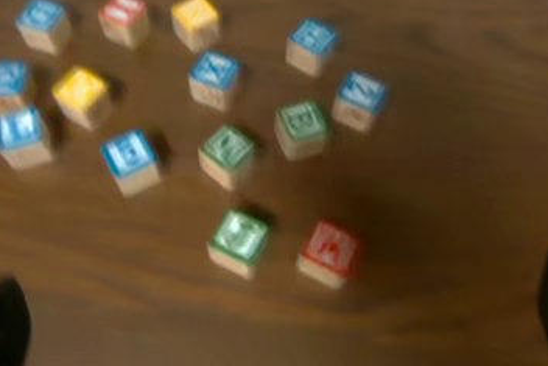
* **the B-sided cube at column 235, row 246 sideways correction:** 2 cm to the left
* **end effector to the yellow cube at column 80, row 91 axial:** 29 cm
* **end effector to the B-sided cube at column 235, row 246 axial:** 19 cm
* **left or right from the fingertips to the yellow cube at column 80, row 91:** left
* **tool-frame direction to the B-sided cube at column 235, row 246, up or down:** down
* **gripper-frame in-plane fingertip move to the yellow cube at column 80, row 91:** 15 cm to the left, 7 cm down
